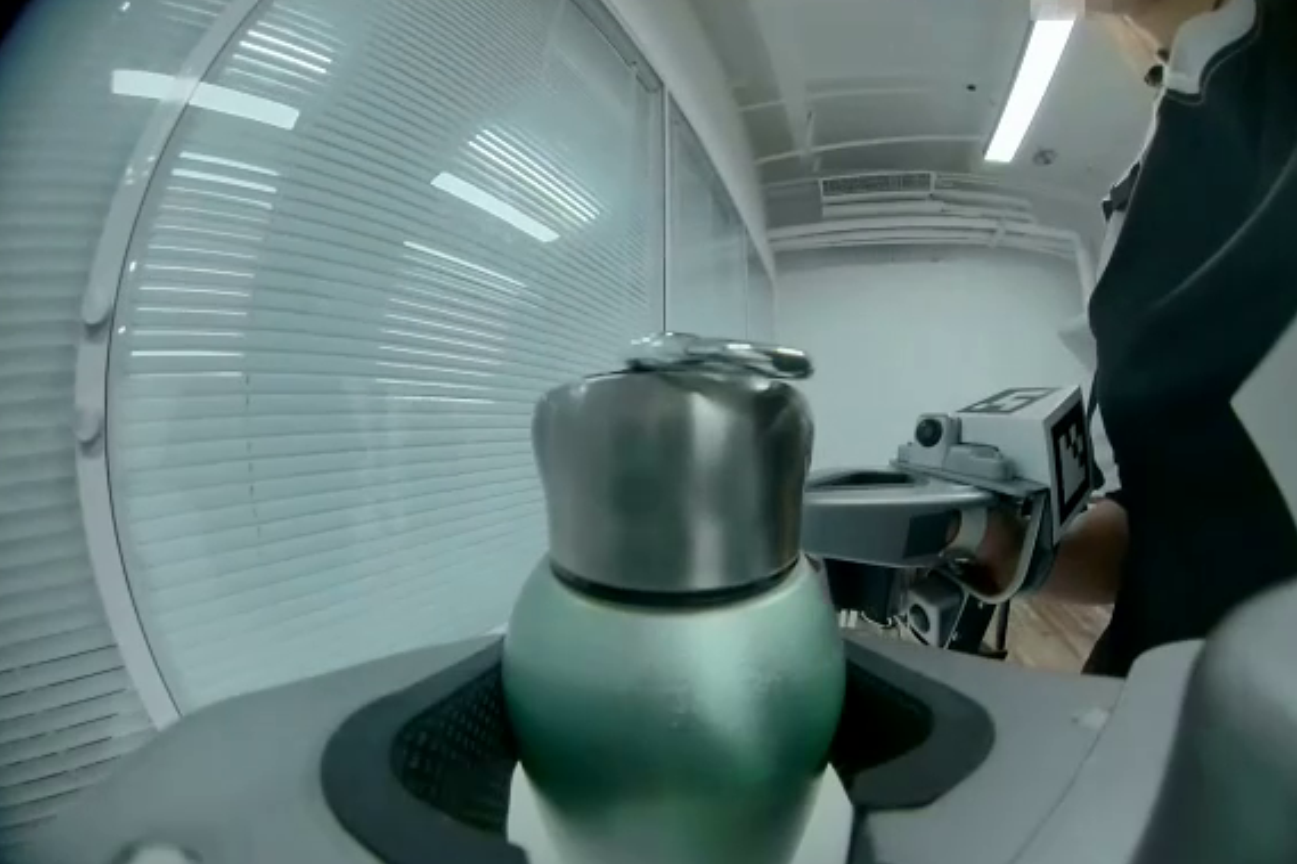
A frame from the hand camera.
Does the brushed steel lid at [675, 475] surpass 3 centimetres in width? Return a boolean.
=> true
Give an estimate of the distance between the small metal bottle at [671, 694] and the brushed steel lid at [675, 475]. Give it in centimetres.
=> approx. 4.6 centimetres
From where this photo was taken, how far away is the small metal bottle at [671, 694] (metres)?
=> approx. 0.066 metres
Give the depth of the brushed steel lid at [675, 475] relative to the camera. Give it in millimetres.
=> approx. 68 millimetres
